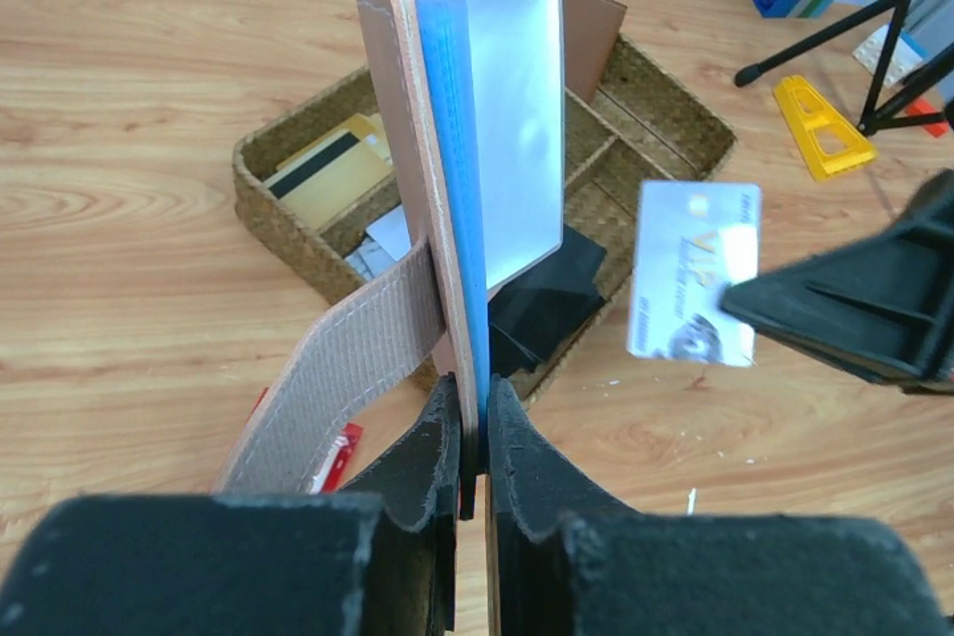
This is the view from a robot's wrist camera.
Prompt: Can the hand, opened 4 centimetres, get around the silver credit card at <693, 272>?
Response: No

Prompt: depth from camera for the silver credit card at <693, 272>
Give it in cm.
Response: About 26.5 centimetres

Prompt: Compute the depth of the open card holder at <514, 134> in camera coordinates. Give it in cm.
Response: About 18.0 centimetres

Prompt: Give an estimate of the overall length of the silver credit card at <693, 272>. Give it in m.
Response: About 0.085 metres

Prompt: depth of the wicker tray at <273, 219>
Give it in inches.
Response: About 14.6 inches

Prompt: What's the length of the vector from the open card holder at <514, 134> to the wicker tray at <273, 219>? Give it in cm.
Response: About 24.1 centimetres

